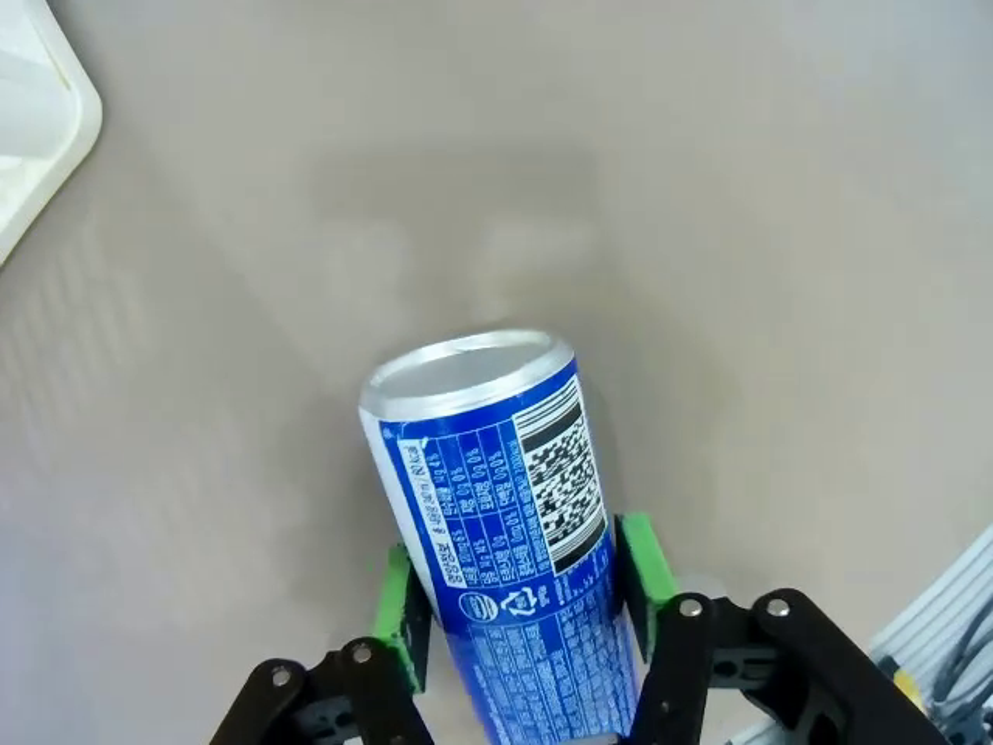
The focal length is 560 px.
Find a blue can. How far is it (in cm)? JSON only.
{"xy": [497, 530], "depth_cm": 11.0}
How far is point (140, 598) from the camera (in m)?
0.175
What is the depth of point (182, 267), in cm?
14.3
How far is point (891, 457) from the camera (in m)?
0.182
